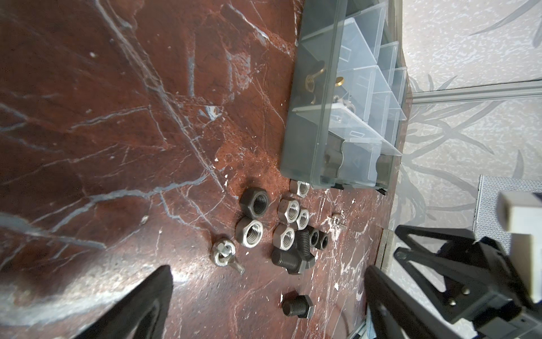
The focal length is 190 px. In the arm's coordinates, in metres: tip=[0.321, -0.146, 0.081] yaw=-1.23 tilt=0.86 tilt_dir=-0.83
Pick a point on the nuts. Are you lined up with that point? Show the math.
Nuts: pixel (288, 209)
Where the gripper would land if lowered vertically: (197, 230)
Error right in the picture ≈ 0.094 m
Error up in the picture ≈ -0.008 m, ignoring height (the point only appears above the landing spot because of the viewpoint)
Picture right, in the arm's axes = (cos(yaw), sin(yaw)) = (cos(-1.23), sin(-1.23)) = (0.334, -0.942)
Picture up, in the arm's axes = (-sin(yaw), cos(yaw)) = (0.942, 0.334)
Move = error right × picture right + error up × picture up = 0.094 × (0.334, -0.942) + (-0.008) × (0.942, 0.334) = (0.024, -0.091) m
Goal = tip + move = (0.321, -0.146) + (0.024, -0.091) = (0.345, -0.237) m
Length of the move = √(0.024² + (-0.091)²) = 0.094 m
Lined up (within 0.02 m)? 0.094 ≥ 0.02, so no
